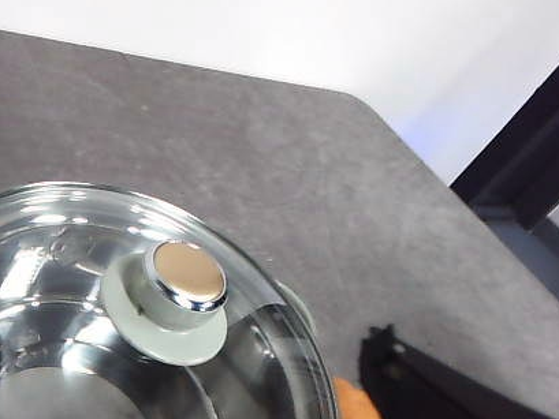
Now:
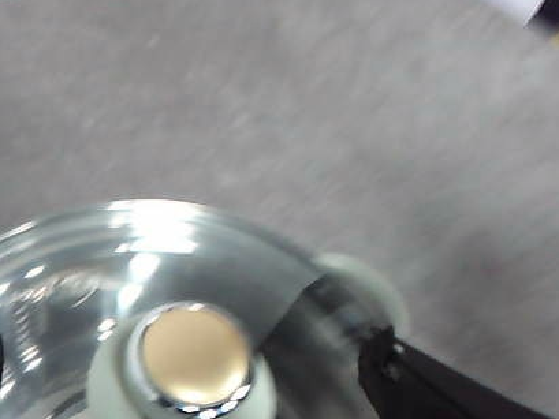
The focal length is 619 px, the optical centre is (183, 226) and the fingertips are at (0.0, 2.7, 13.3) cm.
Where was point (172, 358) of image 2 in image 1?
[174, 270]
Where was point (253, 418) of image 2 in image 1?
[212, 333]
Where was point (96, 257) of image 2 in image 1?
[101, 226]
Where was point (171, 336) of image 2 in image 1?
[175, 257]
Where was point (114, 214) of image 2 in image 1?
[121, 199]
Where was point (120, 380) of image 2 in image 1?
[127, 287]
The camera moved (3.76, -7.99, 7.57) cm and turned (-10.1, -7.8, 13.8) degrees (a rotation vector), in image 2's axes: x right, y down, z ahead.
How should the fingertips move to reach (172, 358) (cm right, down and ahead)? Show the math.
Match in image 1: (174, 270)
Lens distortion: small
Corrected for the turn = (174, 270) rotated by (10.1, 7.8, -13.8) degrees = (256, 152)
Parallax in y = 152 − 358 = -206 px
Pixels from centre = 152 − 226 = -74 px
Depth = (focal length × move down − pixels from centre × move ahead) ÷ parallax = (619 × (-7.99) − (-74) × 7.57) ÷ (-206) = (-4945.81 − (-560.18)) ÷ (-206) = -4385.63 ÷ (-206) = 21.3 cm
Right of the camera = (x − centre x) × depth ÷ focal length = (172 − 183) × 21.3 ÷ 619 = -0.4 cm
Down from the camera = (y − centre y) × depth ÷ focal length = (358 − 226) × 21.3 ÷ 619 = 4.5 cm
Offset = (right, down, depth) − fingertips = (-0.4, 4.5, 21.3) − (0.0, 2.7, 13.3) = (-0.4, 1.8, 8.0) cm
Would closing now pinch that exact spot? no
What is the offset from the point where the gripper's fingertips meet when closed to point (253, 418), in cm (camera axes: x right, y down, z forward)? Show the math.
Match in image 1: (212, 333)
Lens distortion: small
Corrected for the turn = (212, 333) rotated by (10.1, 7.8, -13.8) degrees = (308, 204)
Parallax in y = 204 − 418 = -214 px
Pixels from centre = 204 − 226 = -22 px
Depth = (focal length × move down − pixels from centre × move ahead) ÷ parallax = (619 × (-7.99) − (-22) × 7.57) ÷ (-214) = (-4945.81 − (-166.54)) ÷ (-214) = -4779.27 ÷ (-214) = 22.3 cm
Right of the camera = (x − centre x) × depth ÷ focal length = (253 − 183) × 22.3 ÷ 619 = 2.5 cm
Down from the camera = (y − centre y) × depth ÷ focal length = (418 − 226) × 22.3 ÷ 619 = 6.9 cm
Offset = (right, down, depth) − fingertips = (2.5, 6.9, 22.3) − (0.0, 2.7, 13.3) = (2.5, 4.2, 9.0) cm
Would closing now pinch that exact spot? no
